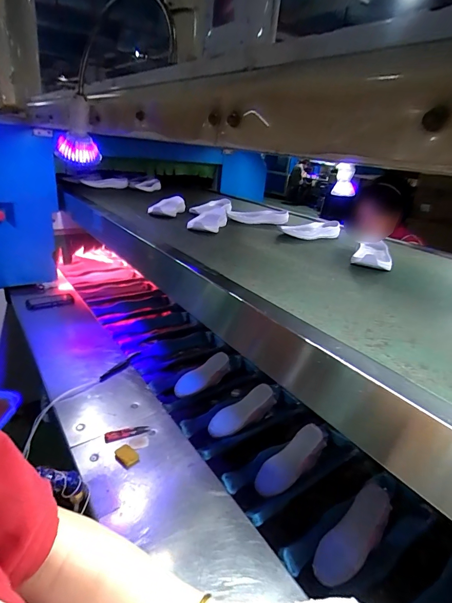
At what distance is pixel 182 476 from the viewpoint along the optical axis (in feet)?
2.483

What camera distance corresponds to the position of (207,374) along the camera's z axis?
111.1 cm

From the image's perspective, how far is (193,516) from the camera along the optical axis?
26.92 inches

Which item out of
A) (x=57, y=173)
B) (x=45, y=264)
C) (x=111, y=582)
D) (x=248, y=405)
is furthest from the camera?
(x=45, y=264)

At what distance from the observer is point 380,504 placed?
701 mm

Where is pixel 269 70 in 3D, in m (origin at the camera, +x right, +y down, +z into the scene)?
(0.043, -0.227, 0.346)

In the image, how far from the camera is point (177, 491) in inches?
28.67

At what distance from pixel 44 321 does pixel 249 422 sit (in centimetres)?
95.3

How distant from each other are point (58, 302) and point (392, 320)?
1.360m

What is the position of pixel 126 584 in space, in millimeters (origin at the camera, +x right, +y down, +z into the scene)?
(-82, 233, 291)

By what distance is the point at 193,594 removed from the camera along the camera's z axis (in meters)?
0.298

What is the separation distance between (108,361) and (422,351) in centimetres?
91.8

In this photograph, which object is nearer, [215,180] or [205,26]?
[205,26]

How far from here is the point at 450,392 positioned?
404 millimetres

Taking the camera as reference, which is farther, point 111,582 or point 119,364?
point 119,364

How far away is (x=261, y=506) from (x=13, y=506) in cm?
63.1

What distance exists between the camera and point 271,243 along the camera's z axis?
3.360ft

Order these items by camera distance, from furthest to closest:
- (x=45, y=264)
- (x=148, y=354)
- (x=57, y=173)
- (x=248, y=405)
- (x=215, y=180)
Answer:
(x=215, y=180), (x=45, y=264), (x=57, y=173), (x=148, y=354), (x=248, y=405)

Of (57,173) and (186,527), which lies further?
(57,173)

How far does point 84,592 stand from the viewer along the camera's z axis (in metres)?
0.283

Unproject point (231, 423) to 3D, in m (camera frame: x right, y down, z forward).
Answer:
(0.016, 0.334, 0.966)

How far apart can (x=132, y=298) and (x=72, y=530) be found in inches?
59.65

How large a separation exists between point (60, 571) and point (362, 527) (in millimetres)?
613
